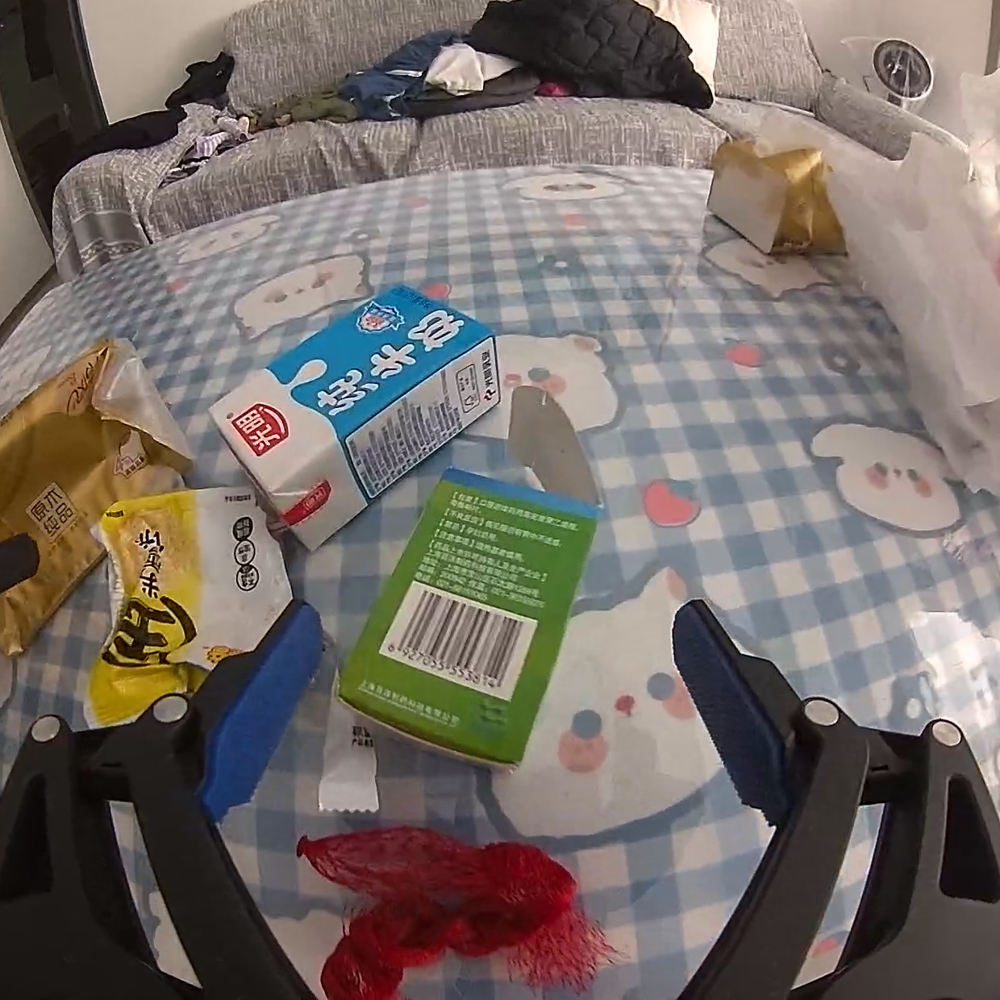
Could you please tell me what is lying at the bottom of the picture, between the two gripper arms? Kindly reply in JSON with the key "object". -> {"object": "red mesh netting"}
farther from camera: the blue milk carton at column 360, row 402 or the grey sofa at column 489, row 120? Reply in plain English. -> In terms of distance to the camera, between the blue milk carton at column 360, row 402 and the grey sofa at column 489, row 120 the larger belongs to the grey sofa.
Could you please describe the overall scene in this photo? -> A gripper with blue pads is held over a table covered with a blue and white checked cloth printed with cartoon animals. Various packages, wrappers and a bundle of red netting are scattered on the table. Behind it is a grey sofa with clothes piled on it.
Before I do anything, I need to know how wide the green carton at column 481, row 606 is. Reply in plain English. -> Side to side, the width of the green carton at column 481, row 606 is about 0.047 m.
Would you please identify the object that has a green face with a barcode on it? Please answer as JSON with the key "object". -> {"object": "box"}
